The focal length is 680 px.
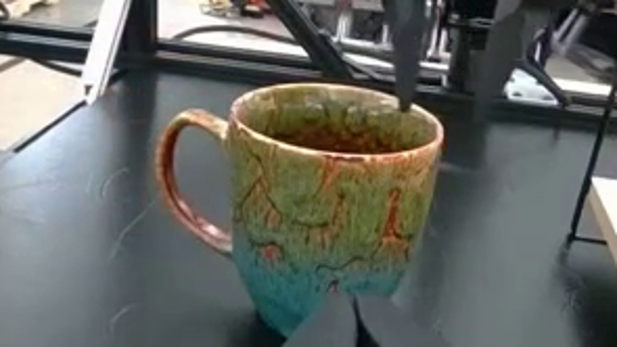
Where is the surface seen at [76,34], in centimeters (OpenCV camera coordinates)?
(-26.2, -15.6, 76.0)

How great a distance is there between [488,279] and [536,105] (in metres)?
0.317

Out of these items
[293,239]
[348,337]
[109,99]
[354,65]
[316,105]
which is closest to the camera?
[348,337]

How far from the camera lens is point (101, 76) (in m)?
0.644

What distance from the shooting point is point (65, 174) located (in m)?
0.483

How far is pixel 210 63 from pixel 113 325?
0.425 m

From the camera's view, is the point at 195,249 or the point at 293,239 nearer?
the point at 293,239

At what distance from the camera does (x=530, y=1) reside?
0.311 m

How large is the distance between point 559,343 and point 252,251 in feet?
0.589

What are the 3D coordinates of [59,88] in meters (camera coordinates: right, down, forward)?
(-1.108, -0.374, 2.981)

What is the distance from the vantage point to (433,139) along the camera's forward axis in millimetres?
318

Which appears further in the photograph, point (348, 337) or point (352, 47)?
point (352, 47)

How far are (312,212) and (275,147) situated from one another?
3.3cm

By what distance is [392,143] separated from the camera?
350 mm

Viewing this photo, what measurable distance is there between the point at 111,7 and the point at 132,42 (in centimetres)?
5.2

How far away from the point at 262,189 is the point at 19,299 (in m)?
0.154

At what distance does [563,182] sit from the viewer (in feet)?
1.829

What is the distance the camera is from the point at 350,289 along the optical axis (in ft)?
1.033

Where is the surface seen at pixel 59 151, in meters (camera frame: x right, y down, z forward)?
(-0.193, -0.017, 0.518)

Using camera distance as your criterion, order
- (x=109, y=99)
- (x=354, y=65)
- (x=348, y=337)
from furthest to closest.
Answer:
(x=354, y=65)
(x=109, y=99)
(x=348, y=337)

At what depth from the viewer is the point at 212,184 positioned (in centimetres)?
49.3

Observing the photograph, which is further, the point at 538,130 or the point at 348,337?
the point at 538,130

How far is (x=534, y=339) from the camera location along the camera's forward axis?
36.8 centimetres
